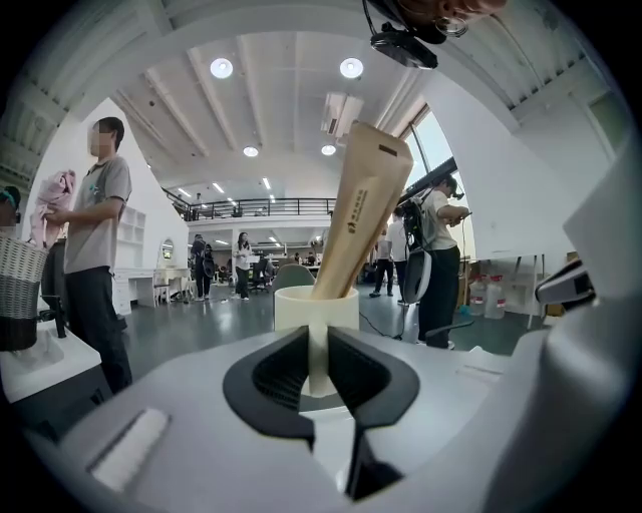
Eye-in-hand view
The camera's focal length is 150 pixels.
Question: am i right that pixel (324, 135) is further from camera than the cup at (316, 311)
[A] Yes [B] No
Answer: A

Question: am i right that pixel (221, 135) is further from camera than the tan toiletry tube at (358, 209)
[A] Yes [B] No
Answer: A

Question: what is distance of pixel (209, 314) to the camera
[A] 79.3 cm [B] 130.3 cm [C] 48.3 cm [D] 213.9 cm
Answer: D

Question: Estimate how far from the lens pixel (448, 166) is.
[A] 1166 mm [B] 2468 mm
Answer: B

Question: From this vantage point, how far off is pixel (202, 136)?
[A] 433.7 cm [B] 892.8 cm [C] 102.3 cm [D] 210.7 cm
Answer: A

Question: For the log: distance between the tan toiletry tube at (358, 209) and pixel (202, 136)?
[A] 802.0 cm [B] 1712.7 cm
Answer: A

